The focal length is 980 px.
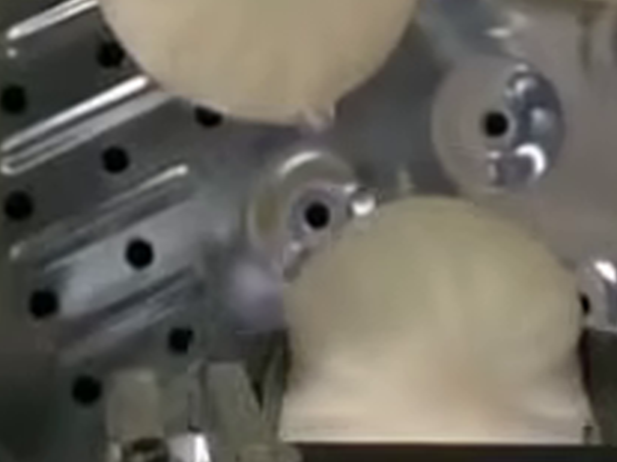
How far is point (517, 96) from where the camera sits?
244mm

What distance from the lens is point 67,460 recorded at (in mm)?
237

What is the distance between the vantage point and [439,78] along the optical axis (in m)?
0.243

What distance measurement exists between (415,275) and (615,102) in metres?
0.074

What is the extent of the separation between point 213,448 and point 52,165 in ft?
0.340

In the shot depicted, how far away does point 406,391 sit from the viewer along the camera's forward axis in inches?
8.31

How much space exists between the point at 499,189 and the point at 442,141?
1.9 cm

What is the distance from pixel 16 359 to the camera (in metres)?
0.236

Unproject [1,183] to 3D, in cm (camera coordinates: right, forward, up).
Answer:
(-7.2, 23.7, 1.2)

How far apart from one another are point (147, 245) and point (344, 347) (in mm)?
60

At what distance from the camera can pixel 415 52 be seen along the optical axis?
0.795 feet

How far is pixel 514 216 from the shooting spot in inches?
9.66

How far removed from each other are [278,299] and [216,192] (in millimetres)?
31

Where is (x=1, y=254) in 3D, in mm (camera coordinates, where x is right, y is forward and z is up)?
(-71, 237, -5)

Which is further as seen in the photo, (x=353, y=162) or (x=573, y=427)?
(x=353, y=162)

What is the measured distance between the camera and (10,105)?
24.0 cm

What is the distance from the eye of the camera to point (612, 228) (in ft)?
0.810

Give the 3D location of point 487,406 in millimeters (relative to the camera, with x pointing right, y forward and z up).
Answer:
(38, 211, -37)

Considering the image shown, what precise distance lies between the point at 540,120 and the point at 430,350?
0.230 feet
